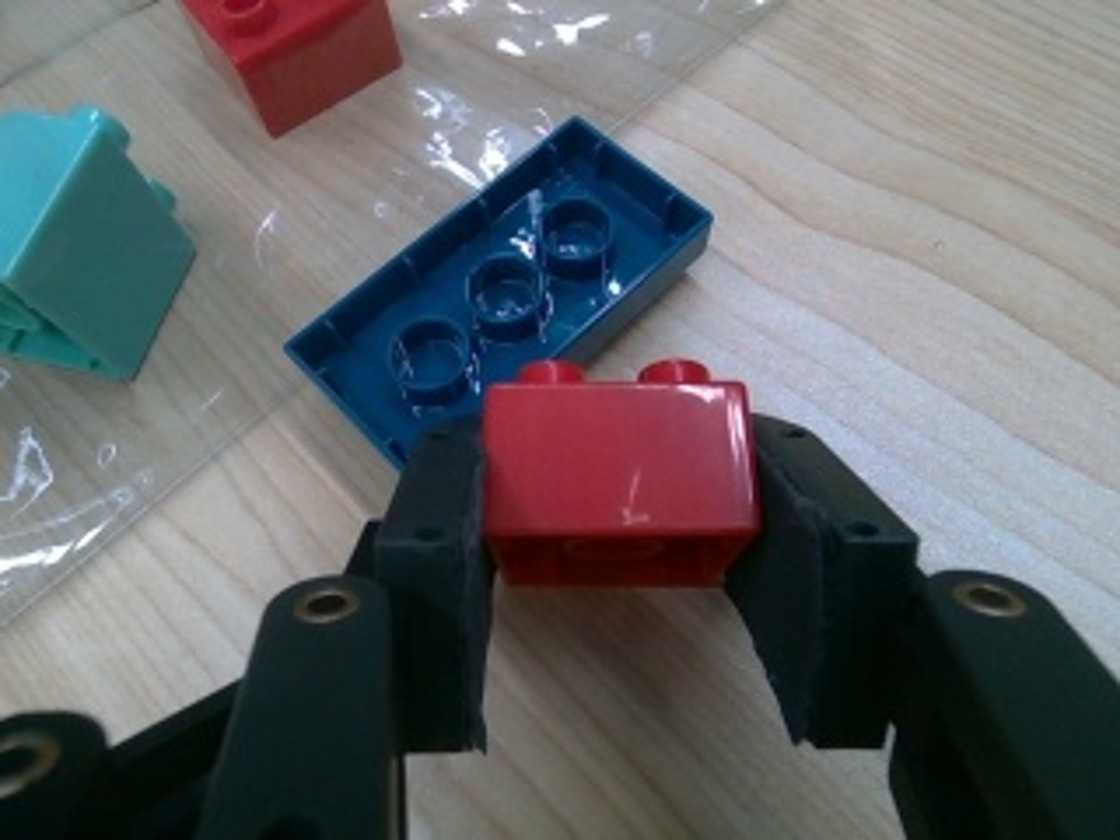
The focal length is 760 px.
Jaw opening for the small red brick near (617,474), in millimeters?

Close to 27 millimeters.

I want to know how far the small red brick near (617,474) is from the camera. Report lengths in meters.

The small red brick near (617,474) sits about 0.077 meters away.

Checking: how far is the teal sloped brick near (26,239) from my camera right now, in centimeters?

I'd say 10.5 centimeters.

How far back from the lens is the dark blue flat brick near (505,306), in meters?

I'd estimate 0.124 meters.

